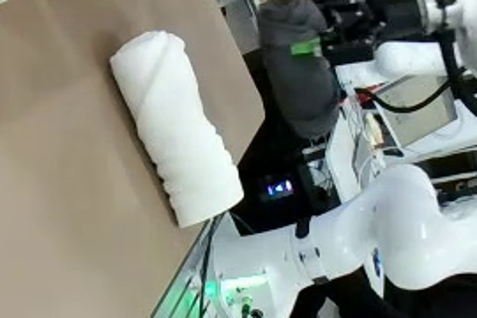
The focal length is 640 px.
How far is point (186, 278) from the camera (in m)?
1.027
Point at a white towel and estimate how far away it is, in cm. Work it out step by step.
Location: (154, 75)
Edges: (139, 37), (214, 215)
Size in pixels = √((214 − 139)² + (215 − 37)²) = 193 px
Physical size ≈ 20.6 cm
Distance from the camera = focal length × physical size ÷ size in pixels = 640 × 20.6 ÷ 193 = 68.3 cm
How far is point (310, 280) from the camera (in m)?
1.074
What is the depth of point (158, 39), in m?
0.647
